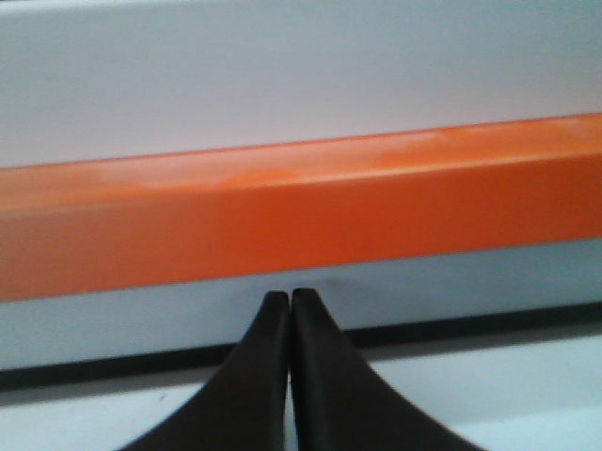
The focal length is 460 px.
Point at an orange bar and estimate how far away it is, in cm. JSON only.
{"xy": [90, 225], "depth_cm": 9.7}
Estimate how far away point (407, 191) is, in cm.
10.0
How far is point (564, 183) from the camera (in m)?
0.101
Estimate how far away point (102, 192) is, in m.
0.097
